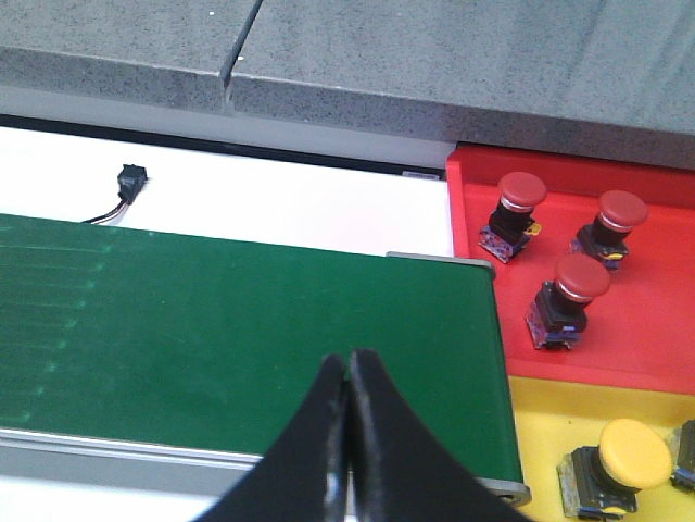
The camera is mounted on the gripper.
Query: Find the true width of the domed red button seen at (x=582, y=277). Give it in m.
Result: 0.035
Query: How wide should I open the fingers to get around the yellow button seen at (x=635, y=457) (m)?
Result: 0.037
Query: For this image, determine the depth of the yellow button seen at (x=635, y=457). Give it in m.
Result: 0.289
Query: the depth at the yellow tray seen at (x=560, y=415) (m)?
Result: 0.382
